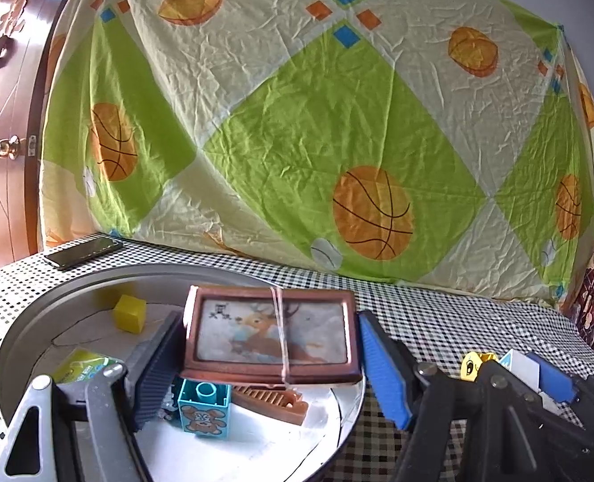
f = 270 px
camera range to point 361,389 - 5.9 in
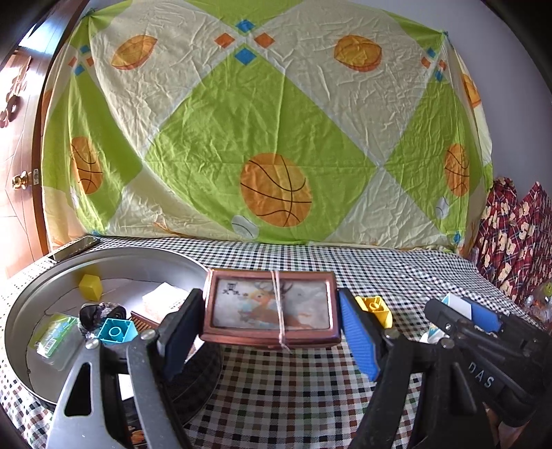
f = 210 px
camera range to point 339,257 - 17.7 in
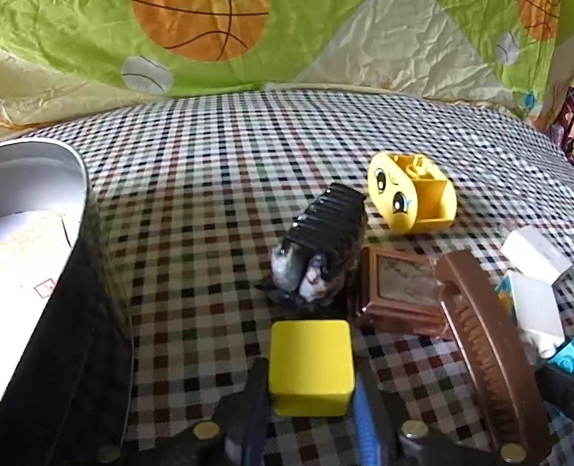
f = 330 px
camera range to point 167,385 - 4.7 in
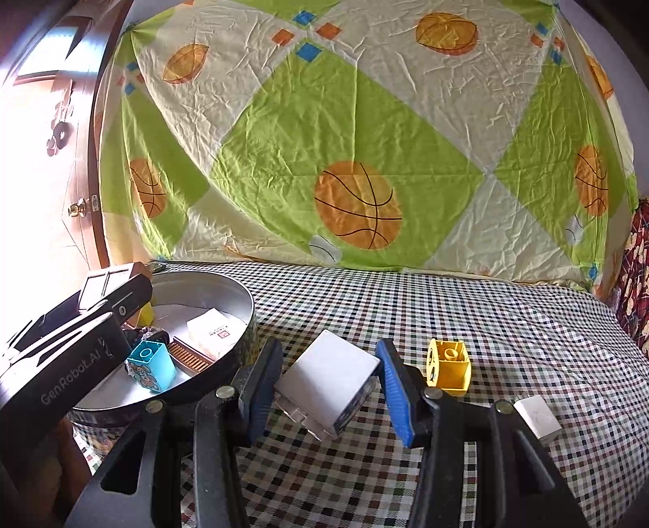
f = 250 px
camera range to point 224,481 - 1.5 in
